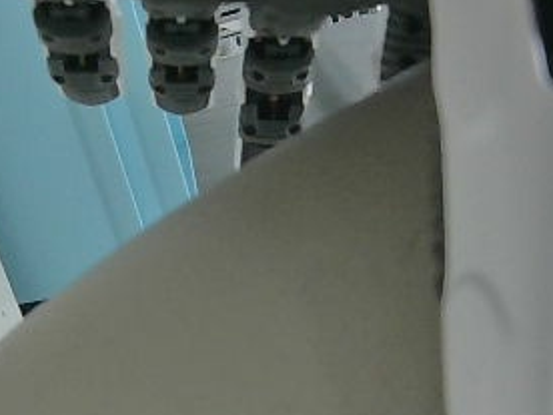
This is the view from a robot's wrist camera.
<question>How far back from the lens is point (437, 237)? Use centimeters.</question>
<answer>10.4cm</answer>
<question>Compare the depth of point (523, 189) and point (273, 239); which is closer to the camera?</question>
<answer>point (523, 189)</answer>
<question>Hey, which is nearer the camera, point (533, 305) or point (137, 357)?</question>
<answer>point (533, 305)</answer>
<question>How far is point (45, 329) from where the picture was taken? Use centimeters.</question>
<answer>12.0cm</answer>
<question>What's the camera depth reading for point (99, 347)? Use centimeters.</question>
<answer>11.3cm</answer>
